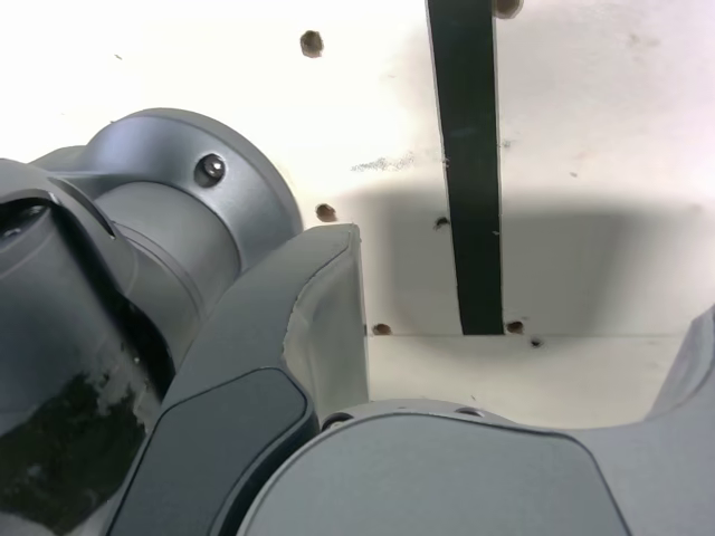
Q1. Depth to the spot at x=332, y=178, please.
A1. 0.181 metres

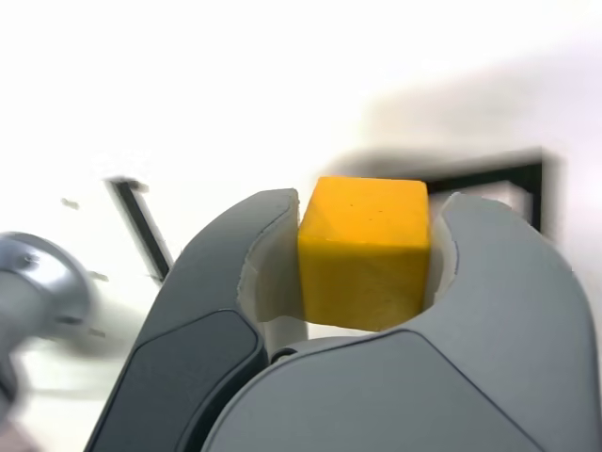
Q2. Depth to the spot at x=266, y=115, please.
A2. 0.226 metres

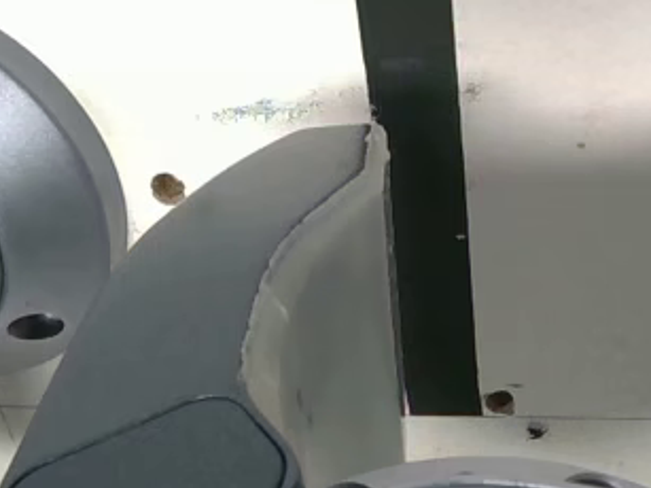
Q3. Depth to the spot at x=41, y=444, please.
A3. 0.076 metres

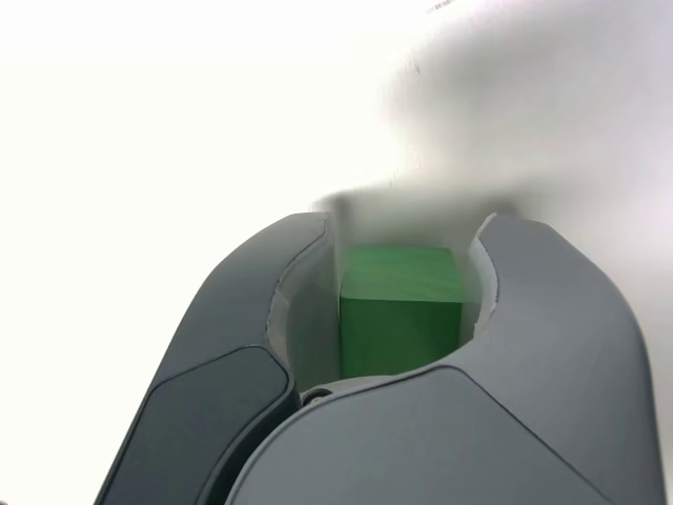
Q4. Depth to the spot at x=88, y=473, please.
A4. 0.256 metres

